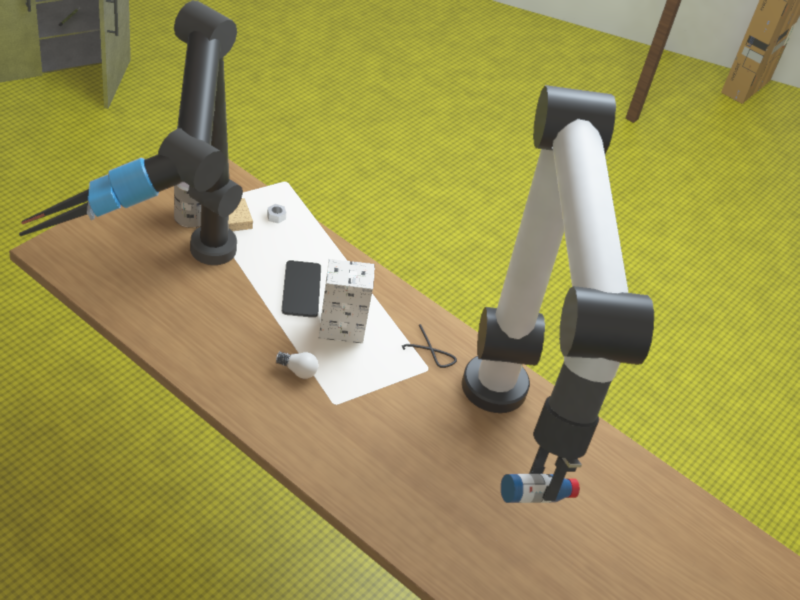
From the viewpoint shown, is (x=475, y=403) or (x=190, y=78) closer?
(x=190, y=78)

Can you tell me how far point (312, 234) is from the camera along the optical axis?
8.065 feet

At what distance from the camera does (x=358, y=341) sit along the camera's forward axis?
2251 mm

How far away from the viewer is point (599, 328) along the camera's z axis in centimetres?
154.2

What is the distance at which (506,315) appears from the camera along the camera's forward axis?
2.042 m

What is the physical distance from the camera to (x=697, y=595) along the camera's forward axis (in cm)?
195.9

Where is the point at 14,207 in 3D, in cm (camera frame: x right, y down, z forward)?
(-116.2, -27.9, 341.7)

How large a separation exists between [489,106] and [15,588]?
240.4 cm

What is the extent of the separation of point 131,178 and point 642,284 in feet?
7.064

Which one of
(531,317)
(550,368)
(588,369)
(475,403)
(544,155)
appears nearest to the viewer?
(588,369)

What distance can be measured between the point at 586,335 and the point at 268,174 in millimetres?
2305

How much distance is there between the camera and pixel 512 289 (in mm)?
2003

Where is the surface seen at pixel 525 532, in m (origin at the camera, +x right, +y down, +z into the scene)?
(0.221, 0.410, 1.999)

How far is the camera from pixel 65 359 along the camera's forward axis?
3.039 metres

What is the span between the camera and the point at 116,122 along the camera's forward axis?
148.35 inches

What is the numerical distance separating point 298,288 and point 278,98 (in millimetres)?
1814

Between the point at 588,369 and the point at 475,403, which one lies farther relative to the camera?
the point at 475,403

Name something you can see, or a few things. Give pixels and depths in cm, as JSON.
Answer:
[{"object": "bottle", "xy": [534, 488], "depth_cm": 168.8}, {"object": "nut", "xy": [278, 210], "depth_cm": 248.3}]
